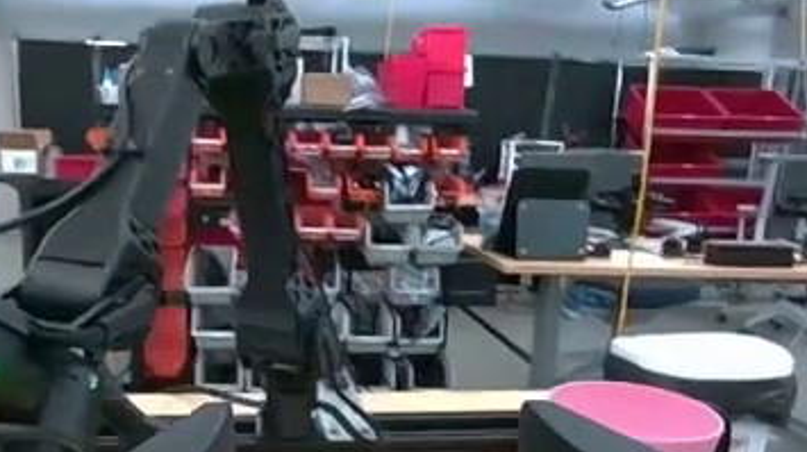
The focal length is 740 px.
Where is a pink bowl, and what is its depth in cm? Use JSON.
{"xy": [667, 421], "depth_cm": 68.5}
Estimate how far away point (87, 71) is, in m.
4.545
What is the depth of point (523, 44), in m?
5.151
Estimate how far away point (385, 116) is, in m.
2.217
